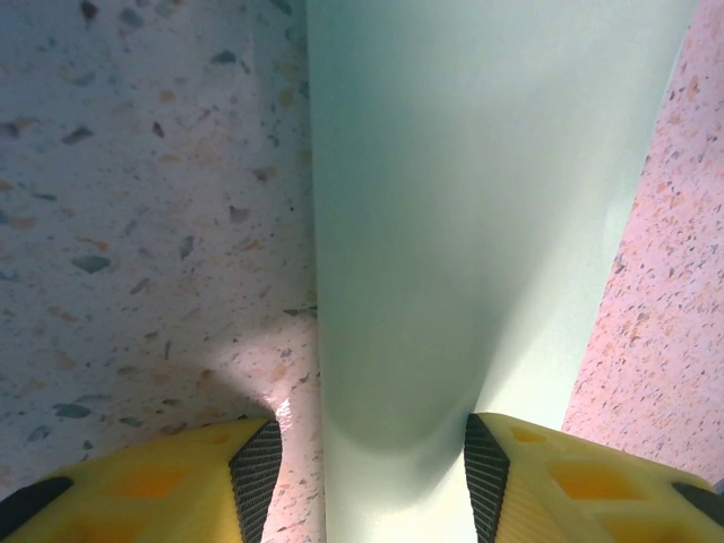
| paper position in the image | (453, 226) |
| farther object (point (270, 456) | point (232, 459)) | point (270, 456) |
